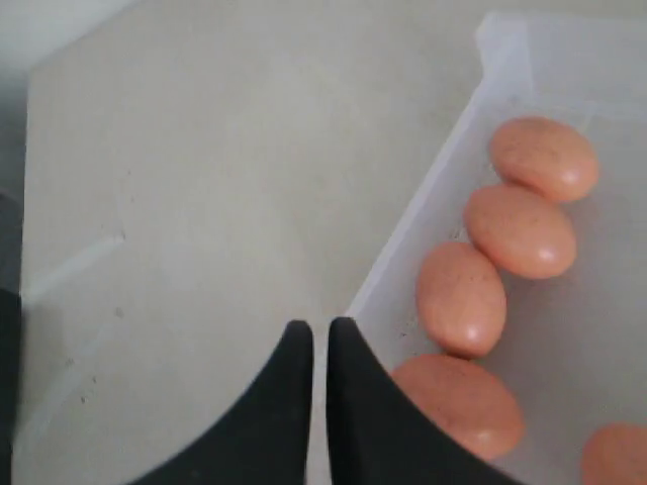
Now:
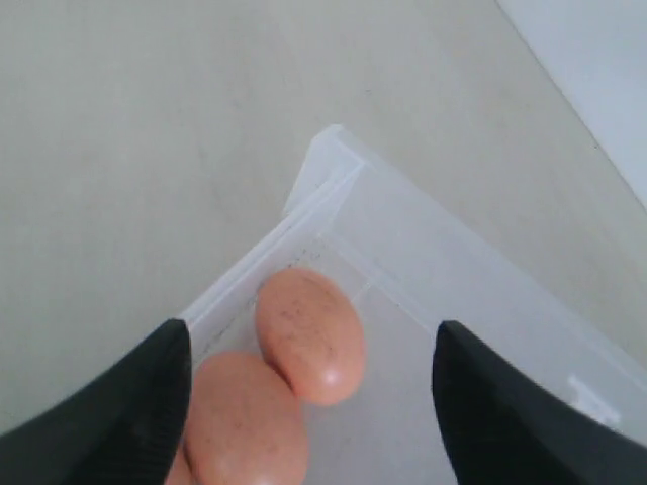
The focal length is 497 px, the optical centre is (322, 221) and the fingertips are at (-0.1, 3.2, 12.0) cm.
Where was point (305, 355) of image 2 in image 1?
[537, 167]
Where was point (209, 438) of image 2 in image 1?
[487, 230]
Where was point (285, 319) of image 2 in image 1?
[510, 151]
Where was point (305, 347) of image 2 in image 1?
[533, 161]
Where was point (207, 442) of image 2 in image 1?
[487, 233]
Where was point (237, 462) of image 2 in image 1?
[511, 236]
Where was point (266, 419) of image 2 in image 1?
[522, 209]
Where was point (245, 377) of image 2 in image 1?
[498, 195]
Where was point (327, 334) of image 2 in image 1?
[545, 146]
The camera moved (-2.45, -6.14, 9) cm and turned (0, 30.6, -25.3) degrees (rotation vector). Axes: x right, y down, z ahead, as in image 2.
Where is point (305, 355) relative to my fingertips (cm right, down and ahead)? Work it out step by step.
In image 1: (537, 167)
Lens distortion: small
With the camera's turn undone = (537, 167) rotated by (0, -30.6, 25.3) degrees = (269, 205)
Disparity in y = 205 - 355 = -150 px
Pixels from centre = 205 - 221 = -16 px
Depth = (focal length × move down - pixels from centre × move ahead) / disparity = (497 × (-6.14) - (-16) × 9) / (-150) = (-3051.58 - (-144)) / (-150) = -2907.58 / (-150) = 19.4 cm
Right of the camera = (x - centre x) × depth / focal length = (305 - 322) × 19.4 / 497 = -0.7 cm
Down from the camera = (y - centre y) × depth / focal length = (355 - 221) × 19.4 / 497 = 5.2 cm
From the fingertips = (right, down, depth) - fingertips = (-0.7, 5.2, 19.4) - (-0.1, 3.2, 12.0) = (-0.6, 2.0, 7.4) cm
Between the fingers? no
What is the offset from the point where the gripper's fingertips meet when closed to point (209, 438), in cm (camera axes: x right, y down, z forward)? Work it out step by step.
In image 1: (487, 230)
Lens distortion: small
With the camera's turn undone = (487, 230) rotated by (0, -30.6, 25.3) degrees = (203, 240)
Disparity in y = 240 - 438 = -198 px
Pixels from centre = 240 - 221 = 19 px
Depth = (focal length × move down - pixels from centre × move ahead) / disparity = (497 × (-6.14) - 19 × 9) / (-198) = (-3051.58 - 171) / (-198) = -3222.58 / (-198) = 16.3 cm
Right of the camera ≈ -3.6 cm
Down from the camera ≈ 7.0 cm
From the fingertips = (right, down, depth) - fingertips = (-3.6, 7.0, 16.3) - (-0.1, 3.2, 12.0) = (-3.5, 3.8, 4.3) cm
Between the fingers? no
